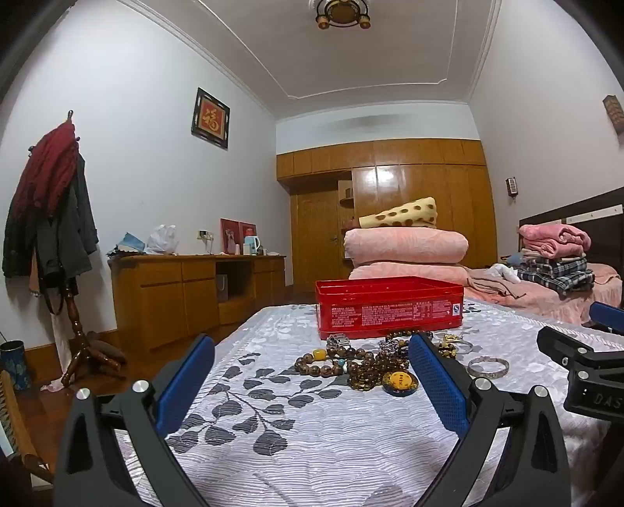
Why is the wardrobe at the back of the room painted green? The wardrobe isn't green; it is a brown wood colour.
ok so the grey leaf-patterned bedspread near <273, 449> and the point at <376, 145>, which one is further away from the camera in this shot point at <376, 145>
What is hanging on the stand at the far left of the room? Jackets or coats
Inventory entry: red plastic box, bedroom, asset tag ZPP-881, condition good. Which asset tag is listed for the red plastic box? The asset tag listed for the red plastic box is ZPP-881.
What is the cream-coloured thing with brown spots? A rolled-up blanket or mat
